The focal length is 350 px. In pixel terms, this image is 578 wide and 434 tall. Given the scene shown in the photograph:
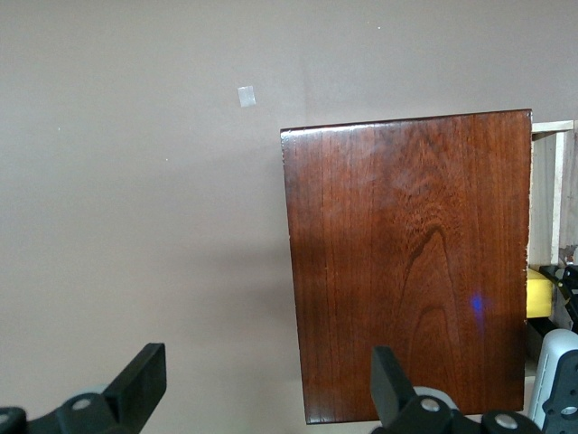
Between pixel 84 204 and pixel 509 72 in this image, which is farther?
pixel 84 204

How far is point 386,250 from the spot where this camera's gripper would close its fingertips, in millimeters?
239

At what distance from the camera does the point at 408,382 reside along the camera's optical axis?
11.8 cm

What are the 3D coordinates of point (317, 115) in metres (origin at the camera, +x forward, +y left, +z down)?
(0.550, -0.040, -0.166)

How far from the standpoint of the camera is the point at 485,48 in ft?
1.726

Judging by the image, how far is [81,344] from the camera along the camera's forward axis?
2.084ft

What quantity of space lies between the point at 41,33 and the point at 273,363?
659mm

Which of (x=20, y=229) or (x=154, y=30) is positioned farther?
(x=20, y=229)

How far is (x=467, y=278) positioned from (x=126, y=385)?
14.05 inches

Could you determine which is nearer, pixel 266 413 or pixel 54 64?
pixel 54 64

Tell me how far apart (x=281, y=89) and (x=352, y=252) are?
11.98 inches

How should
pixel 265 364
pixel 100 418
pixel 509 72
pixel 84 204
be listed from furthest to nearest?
pixel 265 364, pixel 84 204, pixel 509 72, pixel 100 418

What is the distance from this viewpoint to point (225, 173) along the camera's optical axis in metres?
0.571

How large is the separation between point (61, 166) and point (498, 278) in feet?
2.153

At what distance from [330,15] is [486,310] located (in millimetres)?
458

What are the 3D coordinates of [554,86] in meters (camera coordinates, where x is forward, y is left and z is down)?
(0.533, -0.403, -0.207)

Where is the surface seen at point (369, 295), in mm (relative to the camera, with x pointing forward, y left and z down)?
(382, -85, 81)

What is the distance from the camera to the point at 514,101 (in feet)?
1.767

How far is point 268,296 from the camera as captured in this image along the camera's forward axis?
0.607 metres

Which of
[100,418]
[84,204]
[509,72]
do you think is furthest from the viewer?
[84,204]

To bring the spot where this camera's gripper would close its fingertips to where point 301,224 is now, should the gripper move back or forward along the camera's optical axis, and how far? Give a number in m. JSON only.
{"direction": "forward", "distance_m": 0.207}

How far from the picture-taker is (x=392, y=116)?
548 millimetres

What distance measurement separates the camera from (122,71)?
1.791 feet

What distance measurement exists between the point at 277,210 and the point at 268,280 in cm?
12.3

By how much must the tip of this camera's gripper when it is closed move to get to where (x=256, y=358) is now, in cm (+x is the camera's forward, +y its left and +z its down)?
(46.5, 5.3, 18.6)

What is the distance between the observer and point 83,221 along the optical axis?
1.943 ft

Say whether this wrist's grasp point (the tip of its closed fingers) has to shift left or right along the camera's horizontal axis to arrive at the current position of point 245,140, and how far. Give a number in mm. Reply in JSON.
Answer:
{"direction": "left", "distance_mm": 64}
